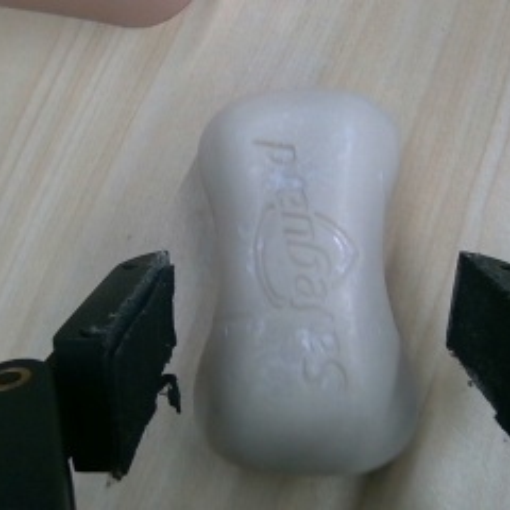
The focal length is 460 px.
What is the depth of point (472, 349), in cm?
9.0
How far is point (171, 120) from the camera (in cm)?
14.5
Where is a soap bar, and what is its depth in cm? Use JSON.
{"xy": [307, 398], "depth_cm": 9.5}
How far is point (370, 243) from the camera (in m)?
0.104
